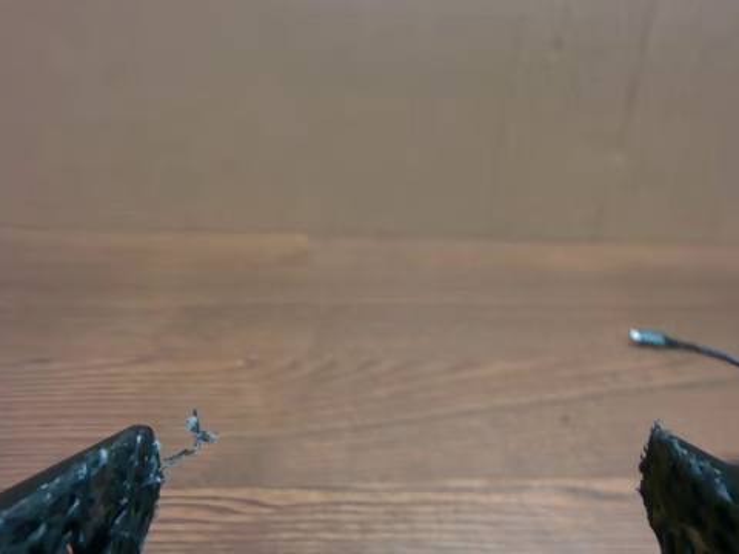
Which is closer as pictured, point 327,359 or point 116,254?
point 327,359

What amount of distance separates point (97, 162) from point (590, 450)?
588mm

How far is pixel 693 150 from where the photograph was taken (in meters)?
0.583

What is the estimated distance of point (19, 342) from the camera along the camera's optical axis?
1.389ft

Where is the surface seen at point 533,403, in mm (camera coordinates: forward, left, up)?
(363, -122, -94)

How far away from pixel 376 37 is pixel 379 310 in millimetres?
291

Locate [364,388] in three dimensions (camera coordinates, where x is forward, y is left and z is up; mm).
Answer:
(378, 3, -84)

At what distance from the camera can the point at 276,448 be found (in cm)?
32.6

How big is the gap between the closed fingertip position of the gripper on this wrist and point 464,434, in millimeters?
260

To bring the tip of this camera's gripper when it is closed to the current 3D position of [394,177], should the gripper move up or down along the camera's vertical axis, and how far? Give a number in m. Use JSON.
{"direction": "up", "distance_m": 0.153}

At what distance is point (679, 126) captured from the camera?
57.0 cm

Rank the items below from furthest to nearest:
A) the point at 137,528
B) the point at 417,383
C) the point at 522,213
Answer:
the point at 522,213 > the point at 417,383 > the point at 137,528

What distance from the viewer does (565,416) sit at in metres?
0.352

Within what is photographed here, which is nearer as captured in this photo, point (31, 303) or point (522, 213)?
point (31, 303)

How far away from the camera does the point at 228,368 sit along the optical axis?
39.7 centimetres

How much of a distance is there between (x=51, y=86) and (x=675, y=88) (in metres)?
0.694

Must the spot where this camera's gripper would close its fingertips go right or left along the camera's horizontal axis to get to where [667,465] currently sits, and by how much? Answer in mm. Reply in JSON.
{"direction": "right", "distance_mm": 46}

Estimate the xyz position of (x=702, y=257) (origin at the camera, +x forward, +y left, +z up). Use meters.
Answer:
(0.598, -0.421, 0.024)

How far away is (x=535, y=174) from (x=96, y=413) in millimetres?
509

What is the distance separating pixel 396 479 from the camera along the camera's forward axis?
304mm

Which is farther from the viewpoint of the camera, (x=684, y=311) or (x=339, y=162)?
(x=339, y=162)

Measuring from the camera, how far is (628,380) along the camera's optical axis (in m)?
0.387

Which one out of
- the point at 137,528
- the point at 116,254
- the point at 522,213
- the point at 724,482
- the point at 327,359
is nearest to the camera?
the point at 724,482

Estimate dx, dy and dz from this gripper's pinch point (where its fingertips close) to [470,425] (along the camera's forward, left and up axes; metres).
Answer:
(0.249, -0.064, -0.070)

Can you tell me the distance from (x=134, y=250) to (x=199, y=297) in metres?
0.143

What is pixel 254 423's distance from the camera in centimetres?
34.4

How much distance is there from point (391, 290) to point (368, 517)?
26.1 cm
